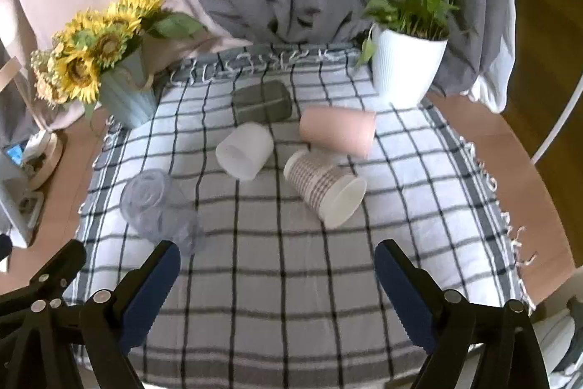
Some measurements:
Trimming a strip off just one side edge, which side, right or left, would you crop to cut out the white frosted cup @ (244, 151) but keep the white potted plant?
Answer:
left
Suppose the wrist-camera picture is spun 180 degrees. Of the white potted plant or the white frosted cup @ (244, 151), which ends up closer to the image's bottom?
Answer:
the white potted plant
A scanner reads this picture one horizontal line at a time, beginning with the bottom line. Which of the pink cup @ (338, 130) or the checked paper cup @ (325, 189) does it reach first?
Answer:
the checked paper cup
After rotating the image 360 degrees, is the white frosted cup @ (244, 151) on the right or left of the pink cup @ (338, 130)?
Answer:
left
